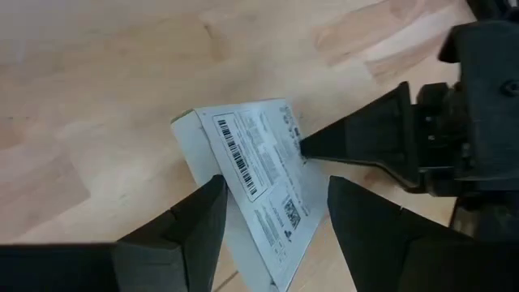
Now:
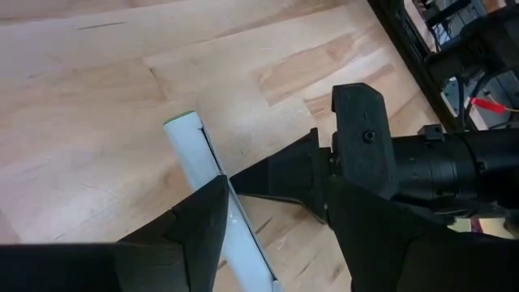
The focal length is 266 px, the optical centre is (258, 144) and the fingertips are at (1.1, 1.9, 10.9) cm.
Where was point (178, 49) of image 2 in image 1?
[234, 5]
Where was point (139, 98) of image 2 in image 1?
[196, 56]
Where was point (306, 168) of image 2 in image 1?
[391, 129]
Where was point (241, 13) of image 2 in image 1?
out of view
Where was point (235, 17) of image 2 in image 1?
out of view
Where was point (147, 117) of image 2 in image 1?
[205, 76]
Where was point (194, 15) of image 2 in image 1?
out of view
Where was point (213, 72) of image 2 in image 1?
[271, 29]
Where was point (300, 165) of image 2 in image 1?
[383, 126]
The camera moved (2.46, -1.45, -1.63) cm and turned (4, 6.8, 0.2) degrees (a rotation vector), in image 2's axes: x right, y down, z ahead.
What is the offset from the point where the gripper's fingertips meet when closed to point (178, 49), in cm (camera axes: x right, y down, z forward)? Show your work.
Match in image 1: (234, 5)
Lens distortion: small
Without the rotation = (234, 5) rotated by (-4, -6.8, -0.2) degrees = (203, 26)
Disparity in x = 203 - 178 = 25 px
Pixels from centre = 203 - 258 = -55 px
Depth = (focal length * move right - pixels from centre * move ahead) / disparity = (266 * 2.46 - (-55) * (-1.63)) / 25 = (654.36 - 89.65) / 25 = 564.71 / 25 = 22.6 cm
Right of the camera = (x - centre x) * depth / focal length = (178 - 258) * 22.6 / 266 = -6.8 cm
Down from the camera = (y - centre y) * depth / focal length = (49 - 144) * 22.6 / 266 = -8.1 cm
From the fingertips = (right, down, depth) - fingertips = (-6.8, -8.1, 22.6) - (1.1, 1.9, 10.9) = (-7.9, -10.0, 11.7) cm
Between the fingers? no
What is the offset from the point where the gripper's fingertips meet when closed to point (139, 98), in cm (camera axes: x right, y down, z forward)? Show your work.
Match in image 1: (196, 56)
Lens distortion: small
Without the rotation = (196, 56) rotated by (-4, -6.8, -0.2) degrees = (163, 74)
Disparity in x = 163 - 139 = 24 px
Pixels from centre = 163 - 258 = -95 px
Depth = (focal length * move right - pixels from centre * move ahead) / disparity = (266 * 2.46 - (-95) * (-1.63)) / 24 = (654.36 - 154.85) / 24 = 499.51 / 24 = 20.8 cm
Right of the camera = (x - centre x) * depth / focal length = (139 - 258) * 20.8 / 266 = -9.3 cm
Down from the camera = (y - centre y) * depth / focal length = (98 - 144) * 20.8 / 266 = -3.6 cm
From the fingertips = (right, down, depth) - fingertips = (-9.3, -3.6, 20.8) - (1.1, 1.9, 10.9) = (-10.4, -5.5, 9.9) cm
Between the fingers? no
